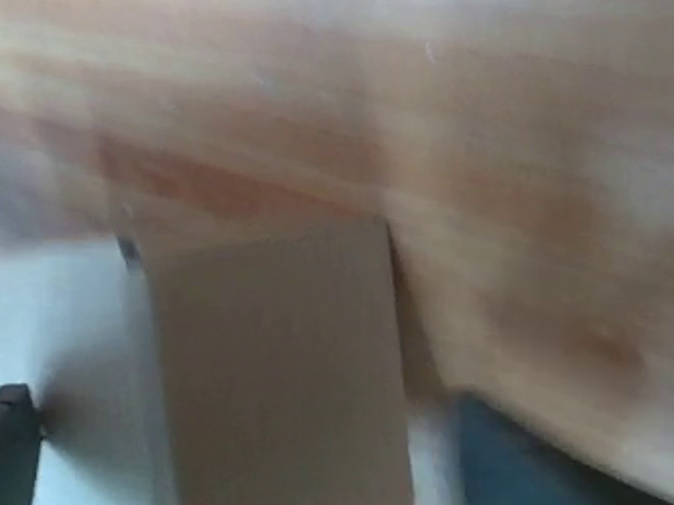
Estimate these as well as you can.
**Question:** Is the camera closer to the point at (244, 163) than to the point at (104, 220)? Return a boolean.
**Answer:** true

**Question:** Is the camera closer to the point at (423, 234) than to the point at (86, 416)? Return a boolean.
**Answer:** false

**Question:** Between the point at (86, 416) and the point at (382, 29), what's the distance?
**Answer:** 7.9 cm

**Question:** Estimate the true distance between the point at (350, 104) and the point at (104, 220).
**Answer:** 11.0 cm

**Question:** How far into the scene is the point at (350, 104), counting from the camera?
**Answer:** 15.8 cm

**Question:** what is distance of the point at (23, 284) to the camera
**Answer:** 14.1 cm

**Question:** Estimate the real-world distance between the point at (423, 234) and the point at (244, 163).
**Answer:** 4.6 cm

**Question:** Is distance camera to the point at (382, 29) smaller than 7 cm? Return a boolean.
**Answer:** false

